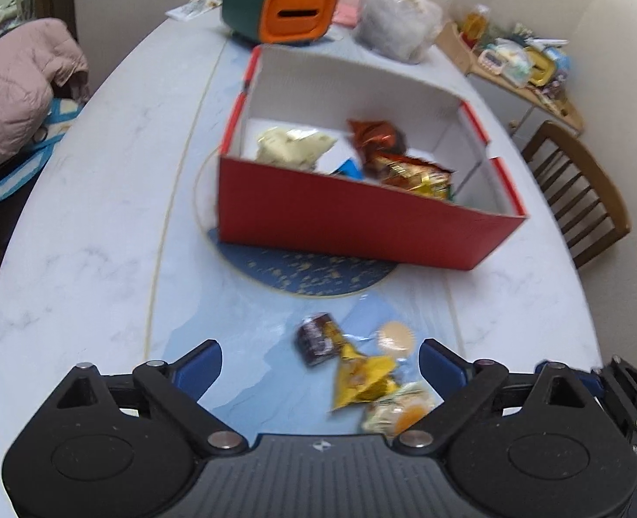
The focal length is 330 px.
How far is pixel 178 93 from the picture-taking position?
401mm

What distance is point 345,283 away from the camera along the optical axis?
0.999ft

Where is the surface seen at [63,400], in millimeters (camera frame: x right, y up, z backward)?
(-70, -38, -62)

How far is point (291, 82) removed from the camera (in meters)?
0.358

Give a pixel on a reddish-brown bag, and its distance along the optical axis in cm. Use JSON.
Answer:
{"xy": [375, 139], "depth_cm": 34.5}

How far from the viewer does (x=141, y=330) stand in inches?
9.23

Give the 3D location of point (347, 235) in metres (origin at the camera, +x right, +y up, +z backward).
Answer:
(0.025, 0.021, -0.284)

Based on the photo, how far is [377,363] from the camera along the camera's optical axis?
226mm

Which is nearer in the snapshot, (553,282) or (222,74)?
(553,282)

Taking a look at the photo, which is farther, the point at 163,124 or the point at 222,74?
the point at 222,74

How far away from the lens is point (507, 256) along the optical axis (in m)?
0.383

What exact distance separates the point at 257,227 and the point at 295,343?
103mm

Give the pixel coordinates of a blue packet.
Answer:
(349,171)

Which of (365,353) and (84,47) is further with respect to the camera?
(84,47)

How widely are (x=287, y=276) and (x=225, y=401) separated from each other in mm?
122

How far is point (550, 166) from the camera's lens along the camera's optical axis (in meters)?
0.864

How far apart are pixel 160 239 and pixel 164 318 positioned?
0.258 ft

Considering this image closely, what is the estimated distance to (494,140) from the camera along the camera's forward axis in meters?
0.552

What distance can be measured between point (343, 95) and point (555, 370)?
387 mm

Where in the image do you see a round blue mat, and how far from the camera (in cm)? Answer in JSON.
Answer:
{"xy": [307, 270], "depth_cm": 30.2}

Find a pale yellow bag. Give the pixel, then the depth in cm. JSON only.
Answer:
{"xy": [294, 146], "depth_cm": 30.8}

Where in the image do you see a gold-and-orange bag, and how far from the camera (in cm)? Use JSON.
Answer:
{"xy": [418, 177], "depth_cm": 31.1}
